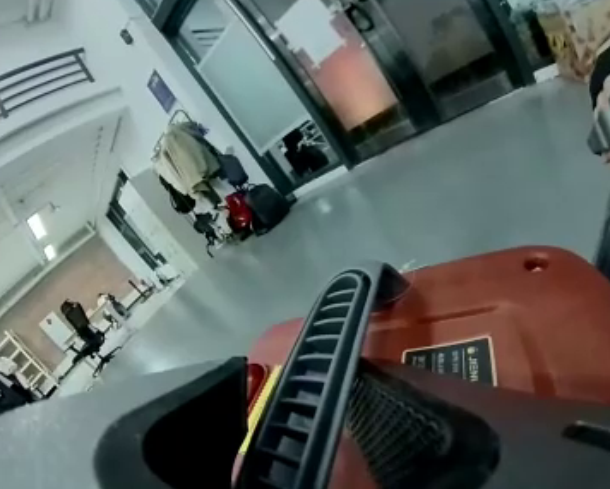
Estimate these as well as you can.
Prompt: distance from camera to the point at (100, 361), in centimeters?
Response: 343.3 centimeters

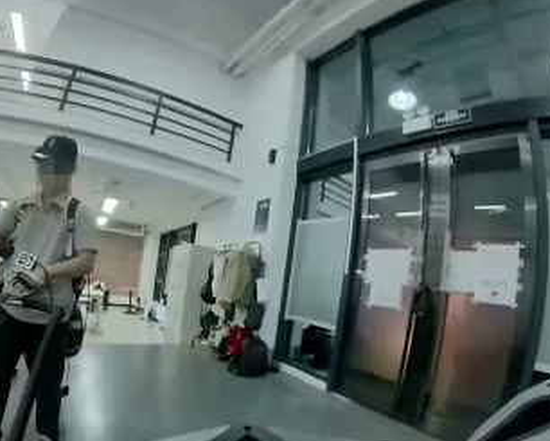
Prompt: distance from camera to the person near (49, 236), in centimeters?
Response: 100.9 centimeters

